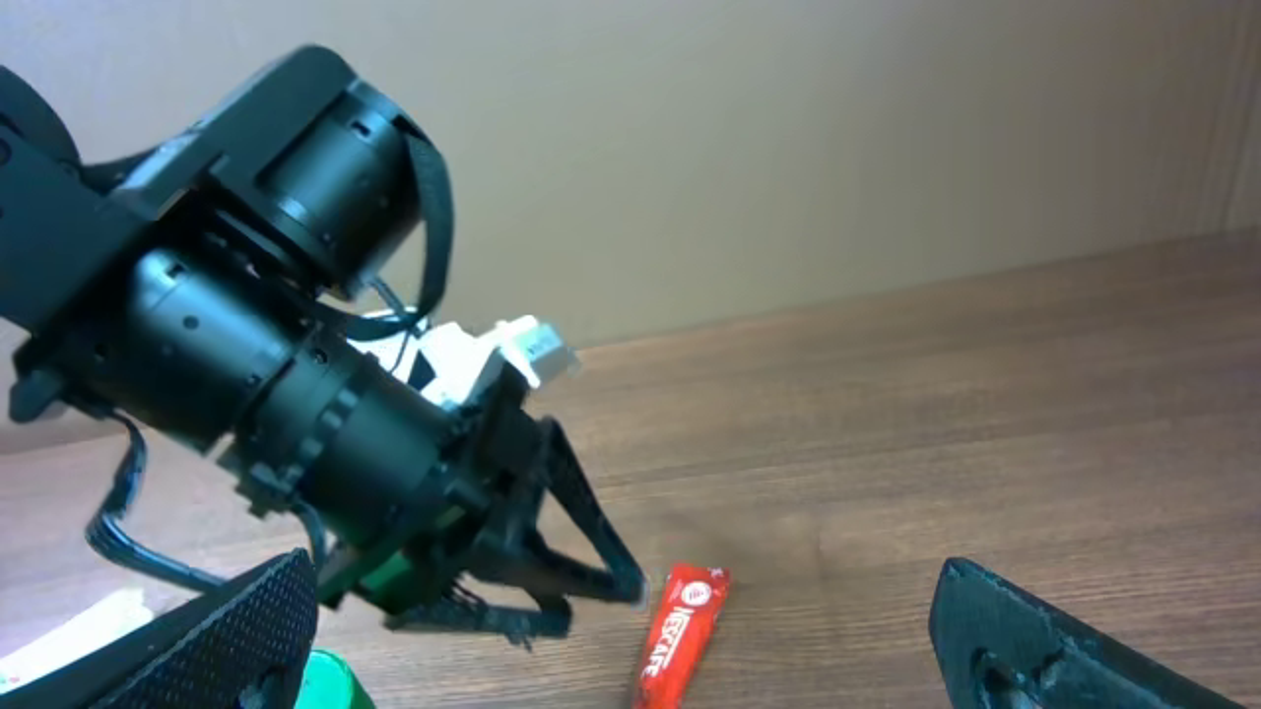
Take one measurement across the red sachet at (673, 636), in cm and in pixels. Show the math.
True size: about 2.5 cm
Edges: (651, 629), (703, 646)
Size in pixels = sqrt((703 - 651)^2 + (646 - 629)^2) = 55 px
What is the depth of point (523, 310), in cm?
63.6
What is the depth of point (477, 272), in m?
0.620
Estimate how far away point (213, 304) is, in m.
0.179
